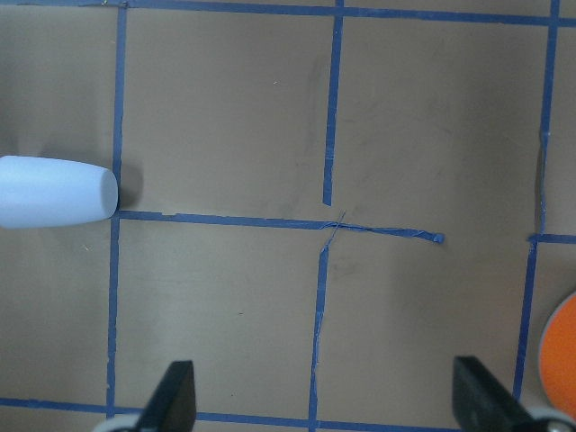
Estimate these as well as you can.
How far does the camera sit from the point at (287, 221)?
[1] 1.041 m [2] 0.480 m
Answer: 2
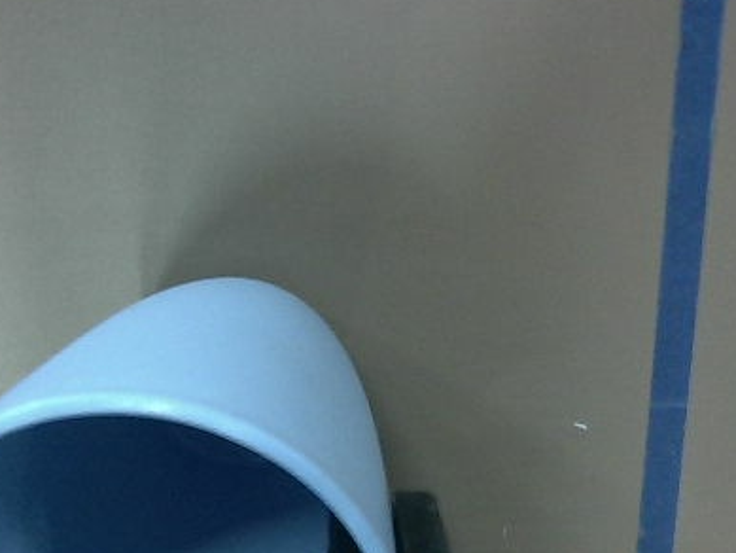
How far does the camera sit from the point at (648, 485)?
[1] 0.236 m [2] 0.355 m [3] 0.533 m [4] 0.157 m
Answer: 1
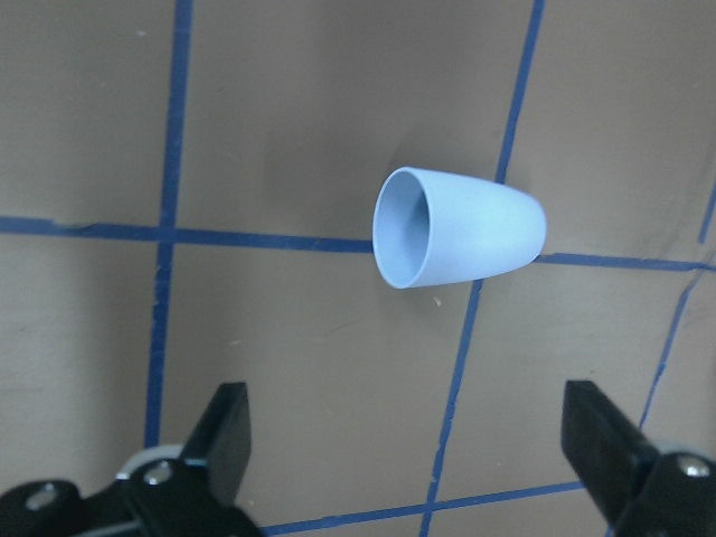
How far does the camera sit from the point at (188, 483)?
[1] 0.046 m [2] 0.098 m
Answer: 2
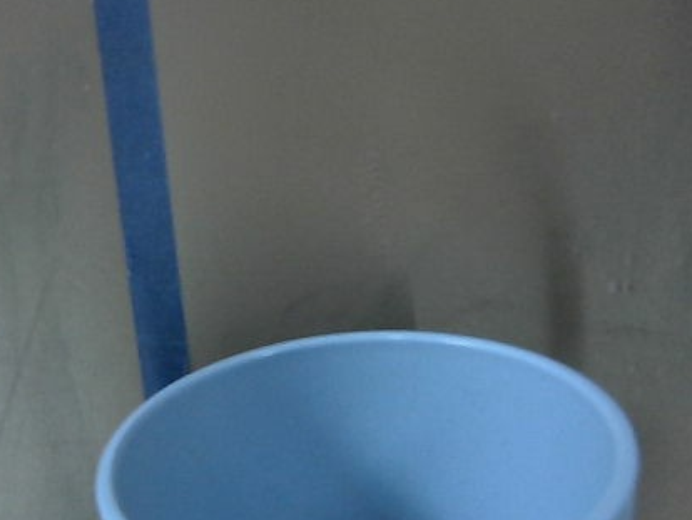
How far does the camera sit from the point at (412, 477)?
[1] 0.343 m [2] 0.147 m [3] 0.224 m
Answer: 2
